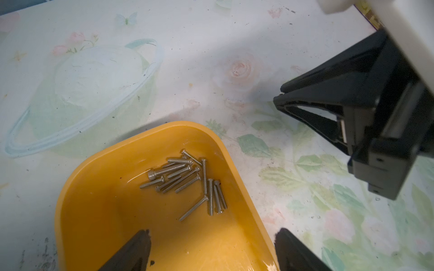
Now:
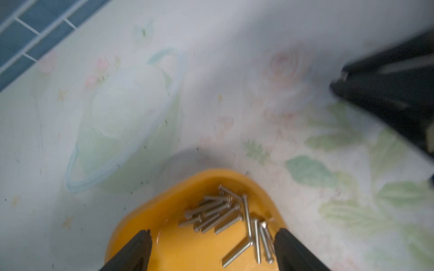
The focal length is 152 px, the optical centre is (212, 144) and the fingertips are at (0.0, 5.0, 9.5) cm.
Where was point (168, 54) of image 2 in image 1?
[149, 43]
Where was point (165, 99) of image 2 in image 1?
[140, 78]
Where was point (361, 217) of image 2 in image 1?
[286, 178]
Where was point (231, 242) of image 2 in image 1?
[189, 200]
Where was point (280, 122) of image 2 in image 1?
[235, 109]
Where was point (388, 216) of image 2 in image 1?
[302, 177]
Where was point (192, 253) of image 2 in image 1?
[151, 211]
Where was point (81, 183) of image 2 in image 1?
[27, 147]
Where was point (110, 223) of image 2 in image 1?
[59, 188]
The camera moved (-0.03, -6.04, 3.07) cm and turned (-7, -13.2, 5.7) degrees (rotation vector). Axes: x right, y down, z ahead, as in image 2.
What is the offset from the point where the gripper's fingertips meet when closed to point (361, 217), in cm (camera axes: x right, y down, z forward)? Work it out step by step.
In image 1: (286, 178)
Lens distortion: small
Without the rotation = (286, 178) rotated by (7, 13.2, -5.7) degrees = (336, 152)
Disparity in y = 152 - 217 = -65 px
Pixels from centre = 152 - 144 = 8 px
Depth = (focal length * move down - pixels from centre * move ahead) / disparity = (152 * (-6.04) - 8 * 3.07) / (-65) = (-918.08 - 24.56) / (-65) = -942.64 / (-65) = 14.5 cm
Right of the camera ~ 14.3 cm
Down from the camera ~ 6.4 cm
From the fingertips = (right, down, depth) - fingertips = (14.3, 6.4, 14.5) - (0.0, 5.0, 9.5) = (14.3, 1.4, 5.0) cm
Is that point where the fingertips would close? no
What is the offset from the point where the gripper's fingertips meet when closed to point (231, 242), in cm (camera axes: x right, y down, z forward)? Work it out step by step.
In image 1: (189, 200)
Lens distortion: small
Without the rotation = (189, 200) rotated by (7, 13.2, -5.7) degrees = (229, 180)
Disparity in y = 180 - 242 = -62 px
Pixels from centre = 180 - 144 = 36 px
Depth = (focal length * move down - pixels from centre * move ahead) / disparity = (152 * (-6.04) - 36 * 3.07) / (-62) = (-918.08 - 110.52) / (-62) = -1028.6 / (-62) = 16.6 cm
Right of the camera ~ 2.1 cm
Down from the camera ~ 9.9 cm
From the fingertips = (right, down, depth) - fingertips = (2.1, 9.9, 16.6) - (0.0, 5.0, 9.5) = (2.1, 4.9, 7.1) cm
Is that point where the fingertips would close? no
